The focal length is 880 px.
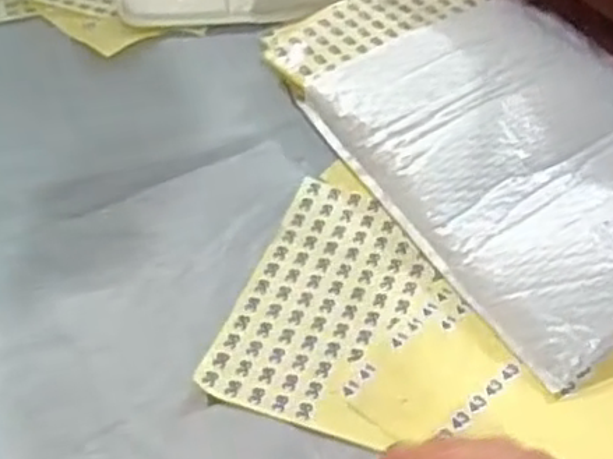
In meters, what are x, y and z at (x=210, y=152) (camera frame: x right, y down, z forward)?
(-0.066, -0.053, 0.616)

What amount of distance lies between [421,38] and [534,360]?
0.262 metres

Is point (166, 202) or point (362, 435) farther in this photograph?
point (166, 202)

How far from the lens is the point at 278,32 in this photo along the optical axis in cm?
65.8

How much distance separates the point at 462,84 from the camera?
593 millimetres

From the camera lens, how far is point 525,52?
2.014 feet

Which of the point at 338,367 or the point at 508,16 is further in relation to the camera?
the point at 508,16

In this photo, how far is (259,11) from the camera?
27.36 inches

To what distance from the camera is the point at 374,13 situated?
25.95 inches

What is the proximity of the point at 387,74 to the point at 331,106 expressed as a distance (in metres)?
0.045

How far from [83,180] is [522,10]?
0.340 metres

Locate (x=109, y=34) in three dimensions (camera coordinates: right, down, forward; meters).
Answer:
(-0.153, -0.153, 0.701)

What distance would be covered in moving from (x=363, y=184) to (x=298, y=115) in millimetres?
81

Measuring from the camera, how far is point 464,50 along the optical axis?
61.6 centimetres

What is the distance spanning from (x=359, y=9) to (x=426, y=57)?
0.079 metres

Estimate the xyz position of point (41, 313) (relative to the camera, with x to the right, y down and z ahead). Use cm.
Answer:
(-15.7, 4.9, 53.6)

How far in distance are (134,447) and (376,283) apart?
6.55 inches

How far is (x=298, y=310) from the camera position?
525mm

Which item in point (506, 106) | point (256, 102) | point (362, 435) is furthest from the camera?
point (256, 102)

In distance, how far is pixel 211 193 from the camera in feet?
1.935

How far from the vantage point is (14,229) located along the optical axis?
0.580m

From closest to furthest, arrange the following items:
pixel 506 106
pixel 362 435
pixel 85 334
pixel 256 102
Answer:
pixel 362 435 → pixel 85 334 → pixel 506 106 → pixel 256 102
